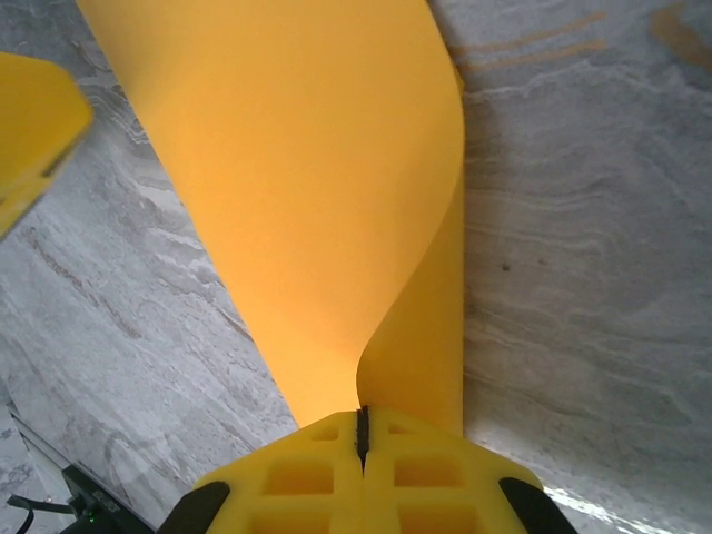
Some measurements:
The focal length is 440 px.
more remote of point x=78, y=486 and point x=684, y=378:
point x=78, y=486
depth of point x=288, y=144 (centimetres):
9.8
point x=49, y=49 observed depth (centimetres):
15.8
